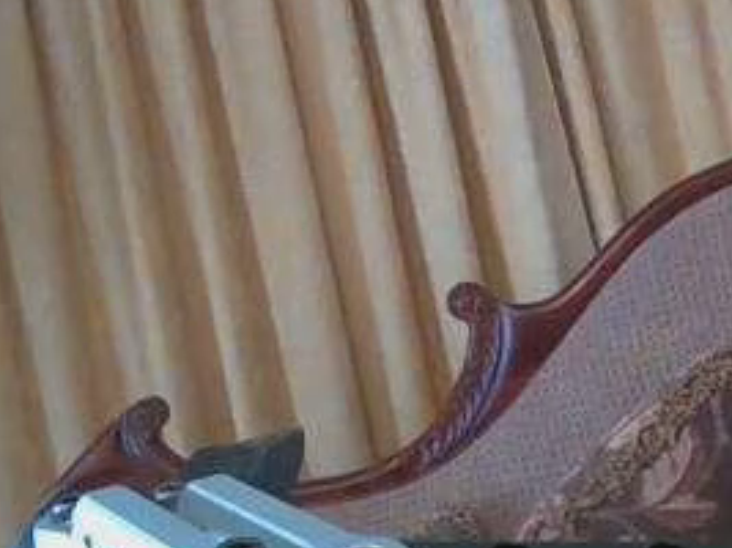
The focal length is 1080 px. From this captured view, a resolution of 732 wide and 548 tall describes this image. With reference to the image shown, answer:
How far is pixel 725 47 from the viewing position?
2.143 meters

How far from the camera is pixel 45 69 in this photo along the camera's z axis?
2.378 metres

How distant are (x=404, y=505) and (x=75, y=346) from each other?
989mm

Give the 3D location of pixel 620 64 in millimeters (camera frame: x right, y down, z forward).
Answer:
(538, -443, 2199)

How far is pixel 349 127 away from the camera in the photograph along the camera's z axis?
7.452 ft

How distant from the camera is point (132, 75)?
234.4cm

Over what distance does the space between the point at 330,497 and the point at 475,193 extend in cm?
74.0

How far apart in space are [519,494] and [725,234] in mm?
511

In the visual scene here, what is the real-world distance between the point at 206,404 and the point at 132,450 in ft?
1.752

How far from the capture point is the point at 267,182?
7.550ft

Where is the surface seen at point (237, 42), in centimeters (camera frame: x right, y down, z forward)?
(-26.8, -49.3, 230.0)

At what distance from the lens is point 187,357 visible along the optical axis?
2.353 metres

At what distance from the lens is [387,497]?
1736mm

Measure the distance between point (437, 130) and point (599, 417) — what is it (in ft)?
2.653

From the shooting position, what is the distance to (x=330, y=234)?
90.36 inches

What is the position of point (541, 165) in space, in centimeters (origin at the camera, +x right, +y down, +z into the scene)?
(36.0, -22.2, 216.5)

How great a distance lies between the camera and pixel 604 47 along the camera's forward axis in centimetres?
219.4
